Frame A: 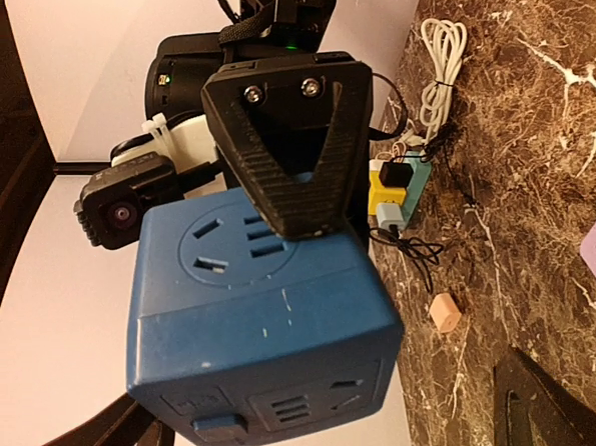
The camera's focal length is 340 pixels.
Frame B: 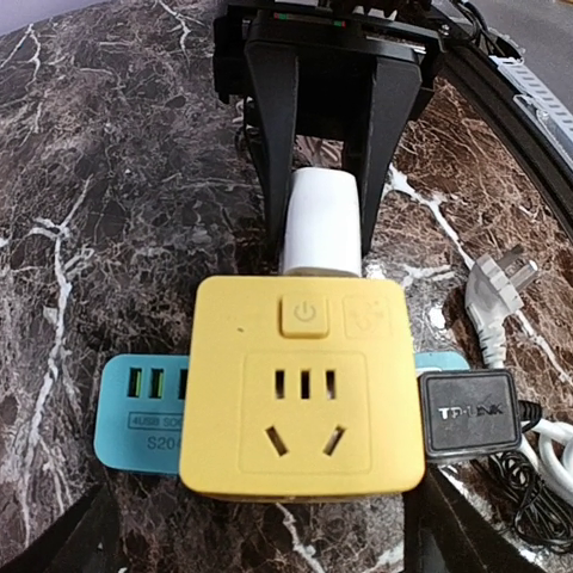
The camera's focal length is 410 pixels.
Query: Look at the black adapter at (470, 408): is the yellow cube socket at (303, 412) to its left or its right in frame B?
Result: left
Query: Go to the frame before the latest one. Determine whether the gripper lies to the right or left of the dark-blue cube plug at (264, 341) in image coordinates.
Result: right
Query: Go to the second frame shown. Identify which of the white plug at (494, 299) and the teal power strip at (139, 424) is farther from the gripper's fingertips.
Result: the white plug
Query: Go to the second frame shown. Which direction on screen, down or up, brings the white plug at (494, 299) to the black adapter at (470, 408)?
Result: down
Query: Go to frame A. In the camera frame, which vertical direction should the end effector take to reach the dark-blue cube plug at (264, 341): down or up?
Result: up
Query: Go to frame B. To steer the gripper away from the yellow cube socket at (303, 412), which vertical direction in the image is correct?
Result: down
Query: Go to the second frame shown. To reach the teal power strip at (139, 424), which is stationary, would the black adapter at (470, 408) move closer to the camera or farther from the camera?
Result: farther
